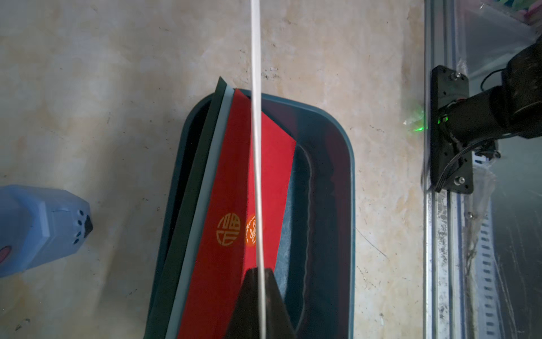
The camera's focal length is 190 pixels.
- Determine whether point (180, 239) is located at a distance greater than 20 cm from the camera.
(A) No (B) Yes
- (A) No
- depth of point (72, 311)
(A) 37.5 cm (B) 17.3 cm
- (B) 17.3 cm
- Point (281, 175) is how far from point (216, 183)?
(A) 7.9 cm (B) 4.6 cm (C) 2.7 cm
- (A) 7.9 cm
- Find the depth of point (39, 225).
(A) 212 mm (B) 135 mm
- (B) 135 mm
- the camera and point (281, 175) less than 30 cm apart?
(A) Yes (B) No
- (A) Yes
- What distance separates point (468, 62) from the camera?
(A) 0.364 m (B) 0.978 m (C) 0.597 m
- (A) 0.364 m
